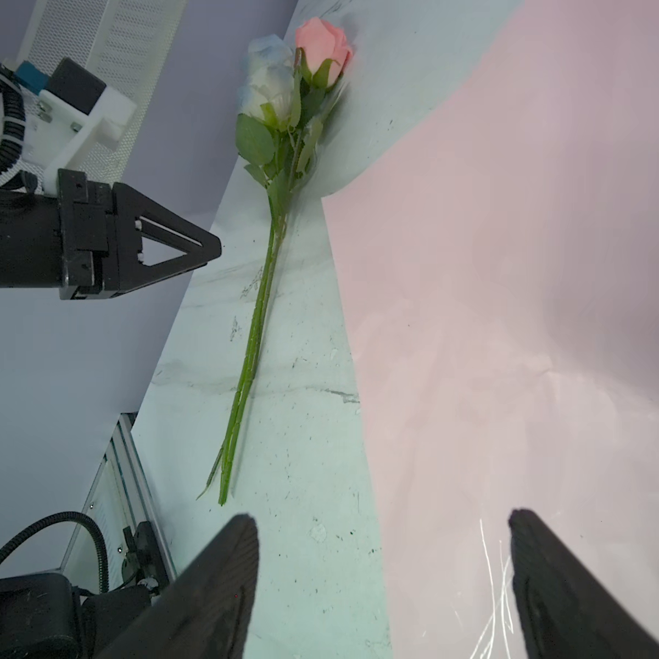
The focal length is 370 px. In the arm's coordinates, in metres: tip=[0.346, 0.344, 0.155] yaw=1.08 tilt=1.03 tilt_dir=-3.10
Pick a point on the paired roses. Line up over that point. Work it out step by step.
Paired roses: at (271, 247)
Going straight down, the gripper lands at: (539, 499)
Gap right in the image ≈ -0.240 m
Gap up in the image ≈ 0.221 m
Image right, in the arm's axes = (cos(yaw), sin(yaw)) = (cos(1.08), sin(1.08)) = (0.471, 0.882)
Image up, in the arm's axes = (-sin(yaw), cos(yaw)) = (-0.882, 0.471)
Move = gap right · image right + gap up · image up = -0.240 · (0.471, 0.882) + 0.221 · (-0.882, 0.471) = (-0.308, -0.108) m
Target = tip + move = (0.346, 0.344) + (-0.308, -0.108) = (0.038, 0.236) m
Distance to move = √((-0.308)² + (-0.108)²) = 0.326 m
Already lined up (within 0.02 m)? 0.326 ≥ 0.02, so no
